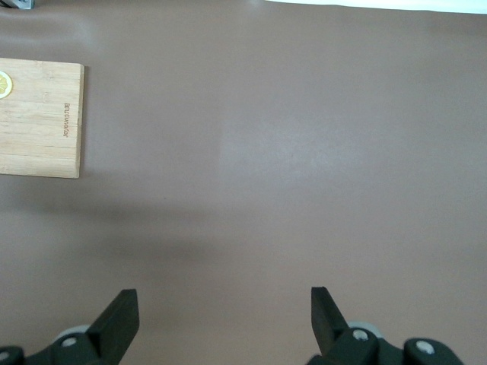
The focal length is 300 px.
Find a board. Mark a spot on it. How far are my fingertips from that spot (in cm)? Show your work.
Where the fingertips would meet: pixel (225, 290), depth ≈ 16.4 cm
Board: pixel (41, 91), depth ≈ 60.2 cm
Ahead = object depth − fingertip depth = 60.2 − 16.4 = 43.8 cm
Right of the fingertips ≈ -41.0 cm
Down from the fingertips ≈ -25.0 cm
Total distance = √(ahead² + right² + down²) = √(43.8² + (-41.0)² + (-25.0)²) = 65.0 cm
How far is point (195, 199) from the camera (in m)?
0.63
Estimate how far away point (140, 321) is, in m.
0.64
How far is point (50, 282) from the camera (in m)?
0.63
